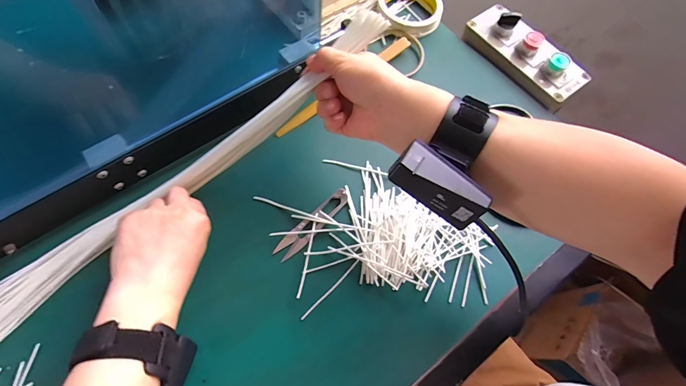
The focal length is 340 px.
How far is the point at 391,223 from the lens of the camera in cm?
37.6

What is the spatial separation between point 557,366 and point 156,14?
3.663 feet

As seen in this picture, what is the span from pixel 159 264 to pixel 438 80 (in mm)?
452

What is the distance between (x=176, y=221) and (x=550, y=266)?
1.252 ft

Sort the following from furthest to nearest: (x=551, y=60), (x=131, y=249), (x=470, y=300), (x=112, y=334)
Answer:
(x=551, y=60), (x=470, y=300), (x=131, y=249), (x=112, y=334)

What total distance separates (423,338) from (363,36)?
30.0 centimetres

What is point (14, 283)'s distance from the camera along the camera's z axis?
0.32 meters

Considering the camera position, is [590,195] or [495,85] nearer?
[590,195]

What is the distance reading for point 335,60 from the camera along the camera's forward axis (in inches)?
11.34

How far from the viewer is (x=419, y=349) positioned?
1.162 ft

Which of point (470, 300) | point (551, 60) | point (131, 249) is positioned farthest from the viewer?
point (551, 60)

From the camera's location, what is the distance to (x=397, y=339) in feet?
1.17

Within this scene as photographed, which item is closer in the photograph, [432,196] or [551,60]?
[432,196]

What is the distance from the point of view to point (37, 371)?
1.028 ft

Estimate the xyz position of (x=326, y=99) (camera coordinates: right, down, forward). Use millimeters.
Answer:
(-16, -85, 314)

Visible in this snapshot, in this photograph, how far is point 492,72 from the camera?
1.637 ft

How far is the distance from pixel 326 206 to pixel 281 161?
0.268 ft

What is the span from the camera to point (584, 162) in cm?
23.0

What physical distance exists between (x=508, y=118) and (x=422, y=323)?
0.706ft

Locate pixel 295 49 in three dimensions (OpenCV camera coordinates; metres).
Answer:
(-0.055, -0.166, 0.397)

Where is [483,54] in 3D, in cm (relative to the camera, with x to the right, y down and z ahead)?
(20.3, -20.0, 50.3)

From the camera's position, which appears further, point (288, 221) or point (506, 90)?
point (506, 90)

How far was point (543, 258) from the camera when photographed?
0.39 m
